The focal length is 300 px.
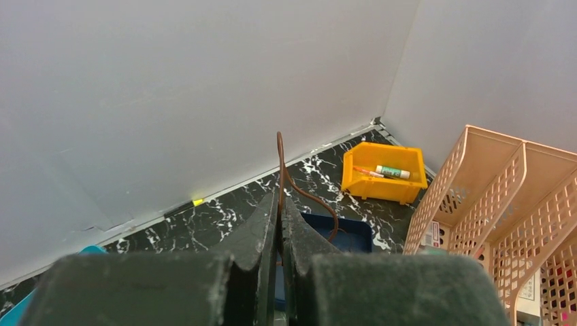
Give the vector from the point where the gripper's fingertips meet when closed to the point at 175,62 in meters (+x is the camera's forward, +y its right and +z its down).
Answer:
(0.340, -0.178, -0.190)

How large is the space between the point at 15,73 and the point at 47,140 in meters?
0.116

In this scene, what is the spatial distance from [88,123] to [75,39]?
138 millimetres

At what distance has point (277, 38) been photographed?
55.7 centimetres

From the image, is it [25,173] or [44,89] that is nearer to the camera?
[44,89]

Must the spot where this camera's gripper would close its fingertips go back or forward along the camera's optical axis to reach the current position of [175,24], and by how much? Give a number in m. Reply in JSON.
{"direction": "forward", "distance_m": 0.300}

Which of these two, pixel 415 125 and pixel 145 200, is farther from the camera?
pixel 415 125

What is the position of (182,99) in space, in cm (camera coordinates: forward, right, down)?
(54.1, -18.5, -12.3)

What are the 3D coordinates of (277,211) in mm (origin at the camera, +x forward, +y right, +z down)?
(137, -2, 21)

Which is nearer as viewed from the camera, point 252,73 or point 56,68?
point 56,68

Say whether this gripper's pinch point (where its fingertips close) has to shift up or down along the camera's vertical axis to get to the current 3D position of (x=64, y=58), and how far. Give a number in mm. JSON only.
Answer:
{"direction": "up", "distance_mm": 168}

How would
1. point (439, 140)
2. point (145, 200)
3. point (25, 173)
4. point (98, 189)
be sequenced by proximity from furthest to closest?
point (439, 140) > point (145, 200) > point (98, 189) > point (25, 173)

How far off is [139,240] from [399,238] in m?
0.566

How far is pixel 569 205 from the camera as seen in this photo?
1.385ft

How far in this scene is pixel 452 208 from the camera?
23.68 inches

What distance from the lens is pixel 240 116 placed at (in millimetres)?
633

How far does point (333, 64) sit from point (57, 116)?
537 mm

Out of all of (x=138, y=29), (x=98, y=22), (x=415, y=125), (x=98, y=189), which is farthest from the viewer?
(x=415, y=125)

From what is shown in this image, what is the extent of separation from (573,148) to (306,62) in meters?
0.509

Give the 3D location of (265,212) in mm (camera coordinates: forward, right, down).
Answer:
(116, -7, 18)

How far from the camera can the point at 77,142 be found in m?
0.493

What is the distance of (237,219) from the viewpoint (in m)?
0.674

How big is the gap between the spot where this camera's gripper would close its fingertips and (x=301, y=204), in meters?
0.557

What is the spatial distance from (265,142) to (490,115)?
49.6 centimetres

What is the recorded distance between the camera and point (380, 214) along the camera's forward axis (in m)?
0.679

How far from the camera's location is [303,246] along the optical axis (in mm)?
83

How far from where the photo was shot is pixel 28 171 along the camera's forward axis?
0.482 m
